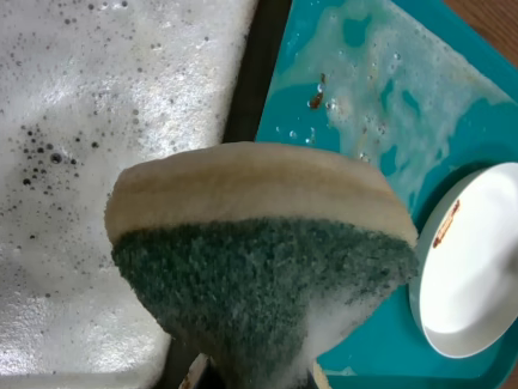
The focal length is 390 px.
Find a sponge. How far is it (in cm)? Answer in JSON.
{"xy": [264, 259], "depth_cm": 6.9}
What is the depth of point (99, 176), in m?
0.19
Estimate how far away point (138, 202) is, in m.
0.08
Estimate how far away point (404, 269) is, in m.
0.08
